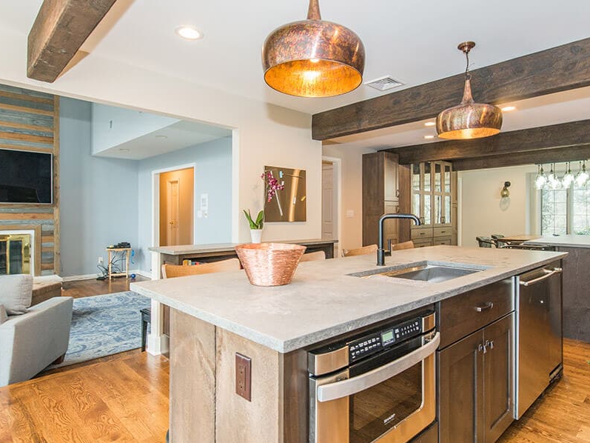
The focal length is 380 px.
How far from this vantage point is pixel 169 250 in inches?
127

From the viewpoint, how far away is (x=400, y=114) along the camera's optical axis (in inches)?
142

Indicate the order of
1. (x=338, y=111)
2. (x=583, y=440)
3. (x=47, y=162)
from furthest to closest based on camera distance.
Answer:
(x=47, y=162)
(x=338, y=111)
(x=583, y=440)

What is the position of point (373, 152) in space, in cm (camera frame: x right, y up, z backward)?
(138, 119, -640)

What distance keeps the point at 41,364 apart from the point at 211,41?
272 cm

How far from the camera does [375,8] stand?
2.21m

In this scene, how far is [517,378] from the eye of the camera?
78.5 inches

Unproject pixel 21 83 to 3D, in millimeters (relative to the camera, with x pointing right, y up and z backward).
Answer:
(-1923, 980, -2785)

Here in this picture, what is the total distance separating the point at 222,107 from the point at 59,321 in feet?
7.69

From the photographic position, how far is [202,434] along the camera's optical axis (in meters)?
1.32

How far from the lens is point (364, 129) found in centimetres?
404

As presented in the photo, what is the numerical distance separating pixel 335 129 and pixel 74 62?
2536 millimetres

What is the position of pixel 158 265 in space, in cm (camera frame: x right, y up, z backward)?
(-117, -38, -338)

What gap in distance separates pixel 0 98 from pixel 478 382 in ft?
24.7

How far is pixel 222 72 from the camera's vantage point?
11.0 feet

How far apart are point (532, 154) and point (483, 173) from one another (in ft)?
7.15

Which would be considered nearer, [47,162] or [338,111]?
[338,111]

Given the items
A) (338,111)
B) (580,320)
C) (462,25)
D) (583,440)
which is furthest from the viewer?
(338,111)

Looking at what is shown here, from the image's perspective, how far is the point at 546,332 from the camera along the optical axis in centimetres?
233

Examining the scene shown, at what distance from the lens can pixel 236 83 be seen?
3.58 metres

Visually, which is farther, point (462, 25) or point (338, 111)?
point (338, 111)

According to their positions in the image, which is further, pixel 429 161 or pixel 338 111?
pixel 429 161

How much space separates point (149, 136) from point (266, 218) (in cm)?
244
